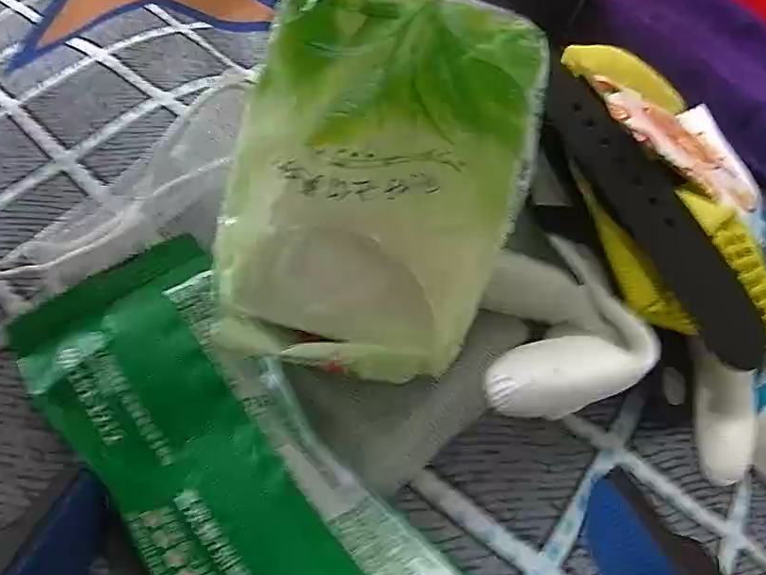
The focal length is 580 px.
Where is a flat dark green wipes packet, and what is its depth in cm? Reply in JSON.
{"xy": [260, 497], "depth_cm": 10.7}
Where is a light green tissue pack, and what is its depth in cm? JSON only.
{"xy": [383, 176], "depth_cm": 11.2}
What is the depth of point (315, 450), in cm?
11.4
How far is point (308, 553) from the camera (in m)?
0.102
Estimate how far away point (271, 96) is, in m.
0.111
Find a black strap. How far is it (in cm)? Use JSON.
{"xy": [665, 195], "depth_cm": 11.9}
